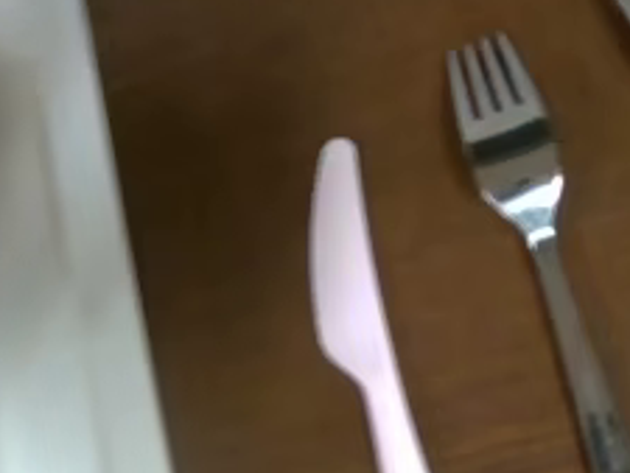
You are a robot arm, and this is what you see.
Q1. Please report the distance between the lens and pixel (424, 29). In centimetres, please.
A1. Approx. 30.8 cm

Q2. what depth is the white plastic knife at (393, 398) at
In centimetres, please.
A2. Approx. 28.2 cm

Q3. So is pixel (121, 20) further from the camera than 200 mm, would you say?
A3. Yes

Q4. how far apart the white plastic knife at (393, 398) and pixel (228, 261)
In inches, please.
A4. Approx. 2.9 in

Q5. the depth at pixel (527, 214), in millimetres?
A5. Approx. 282 mm

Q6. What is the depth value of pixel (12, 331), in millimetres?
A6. Approx. 326 mm

